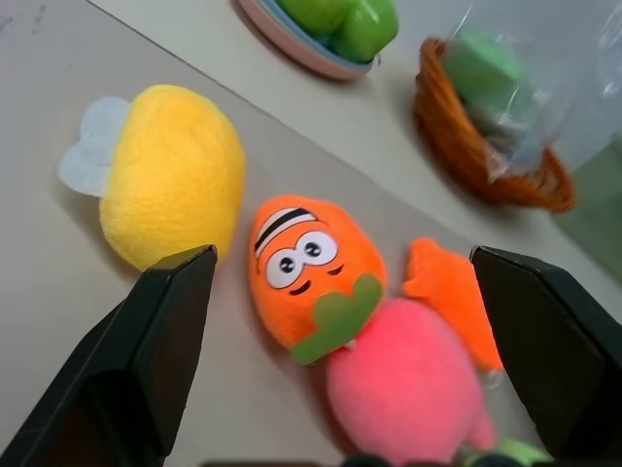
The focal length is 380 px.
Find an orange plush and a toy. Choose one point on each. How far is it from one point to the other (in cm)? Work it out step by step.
Orange plush: at (311, 277), depth ~ 17.2 cm
Toy: at (170, 198), depth ~ 15.7 cm
Gap in the image plane ~ 6.7 cm
Depth gap = 17.2 - 15.7 = 1.5 cm
Total distance = sqrt(gap in the image plane**2 + depth gap**2) = sqrt(6.7**2 + 1.5**2) = 6.9 cm
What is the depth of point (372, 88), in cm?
46.7
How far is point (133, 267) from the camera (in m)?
0.17
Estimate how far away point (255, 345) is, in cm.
19.0
